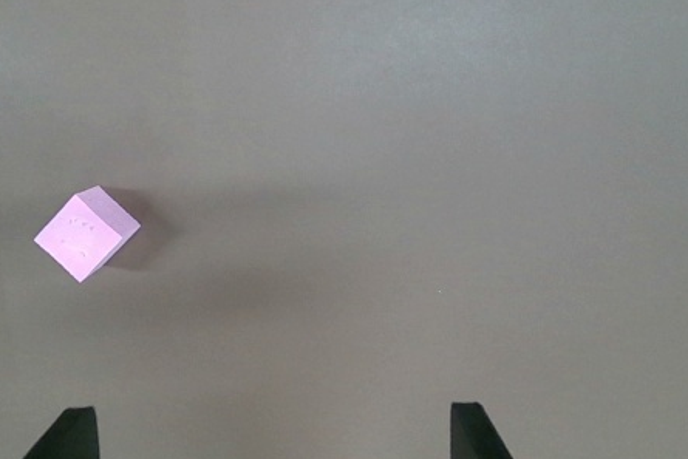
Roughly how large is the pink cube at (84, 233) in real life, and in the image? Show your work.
Physical size: about 7.7 cm
Edges: (57, 261), (115, 203)
Size in the image = sqrt((115 - 57)^2 + (261 - 203)^2) = 82 px
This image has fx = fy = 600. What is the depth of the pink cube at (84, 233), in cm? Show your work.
Distance from the camera = focal length * physical size / size in the image = 600 * 7.7 / 82 = 56.3 cm
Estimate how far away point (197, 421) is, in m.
0.653
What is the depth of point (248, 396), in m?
0.646
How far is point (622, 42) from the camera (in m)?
0.578
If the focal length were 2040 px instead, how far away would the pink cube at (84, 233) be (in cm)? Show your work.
Distance from the camera = focal length * physical size / size in the image = 2040 * 7.7 / 82 = 191.6 cm
